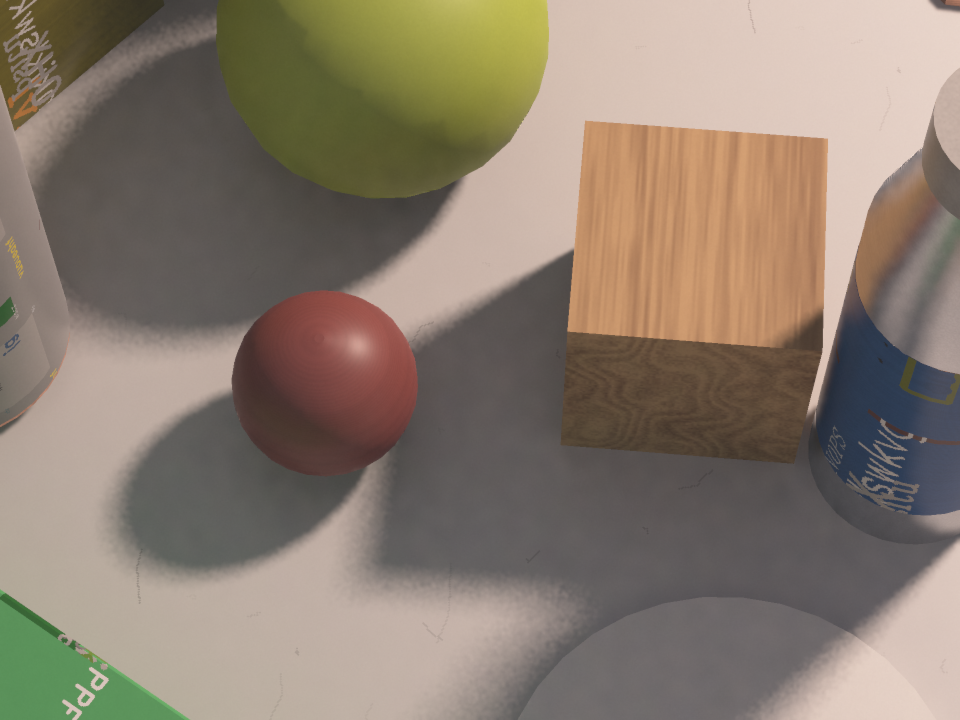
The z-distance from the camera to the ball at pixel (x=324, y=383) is 49.8 centimetres.
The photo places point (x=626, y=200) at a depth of 50.3 centimetres.
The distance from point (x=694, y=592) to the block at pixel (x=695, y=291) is 6.8 centimetres.
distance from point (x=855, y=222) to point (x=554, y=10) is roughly 9.2 centimetres
